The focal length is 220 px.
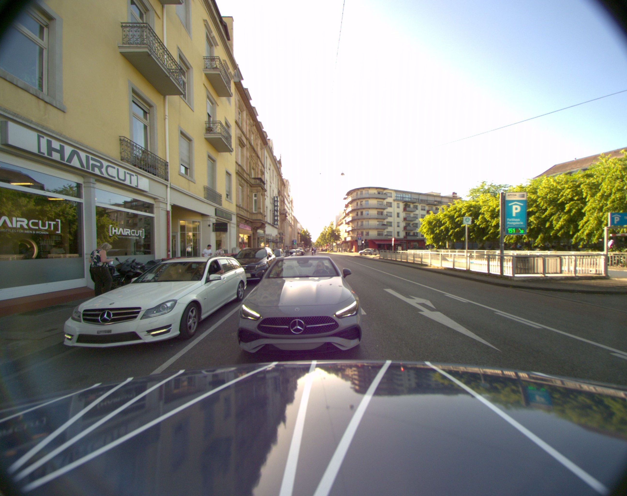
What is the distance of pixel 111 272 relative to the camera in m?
6.42

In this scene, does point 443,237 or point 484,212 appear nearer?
point 484,212

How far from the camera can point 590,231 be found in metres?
15.1

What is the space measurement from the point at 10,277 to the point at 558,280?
1793 cm

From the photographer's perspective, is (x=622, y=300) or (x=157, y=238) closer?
(x=622, y=300)

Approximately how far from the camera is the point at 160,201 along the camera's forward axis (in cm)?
973

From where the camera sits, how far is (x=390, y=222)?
63.9 meters

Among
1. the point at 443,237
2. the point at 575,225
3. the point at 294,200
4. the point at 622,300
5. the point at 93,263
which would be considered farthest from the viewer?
the point at 294,200

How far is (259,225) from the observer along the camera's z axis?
23.8 m

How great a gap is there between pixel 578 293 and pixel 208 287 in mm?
11524

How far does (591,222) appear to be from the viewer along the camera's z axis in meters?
14.2

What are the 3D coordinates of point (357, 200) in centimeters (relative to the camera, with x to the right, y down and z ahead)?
(1223, -1426, 6270)

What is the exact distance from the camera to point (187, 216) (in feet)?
44.2

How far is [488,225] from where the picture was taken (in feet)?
79.7

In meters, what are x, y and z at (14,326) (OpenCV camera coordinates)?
(-6.39, 1.60, 4.68)

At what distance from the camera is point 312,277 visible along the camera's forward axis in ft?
17.8

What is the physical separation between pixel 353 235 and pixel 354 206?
8054mm

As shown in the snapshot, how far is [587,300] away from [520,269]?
8.97ft

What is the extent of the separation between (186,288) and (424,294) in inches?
284

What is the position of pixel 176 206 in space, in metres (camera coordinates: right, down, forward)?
(-6.80, -2.14, 10.84)

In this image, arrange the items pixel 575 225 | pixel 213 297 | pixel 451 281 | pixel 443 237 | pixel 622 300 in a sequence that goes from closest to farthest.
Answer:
pixel 213 297 → pixel 622 300 → pixel 451 281 → pixel 575 225 → pixel 443 237

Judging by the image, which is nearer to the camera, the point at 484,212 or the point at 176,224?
the point at 176,224

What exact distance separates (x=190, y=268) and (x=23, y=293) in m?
4.11
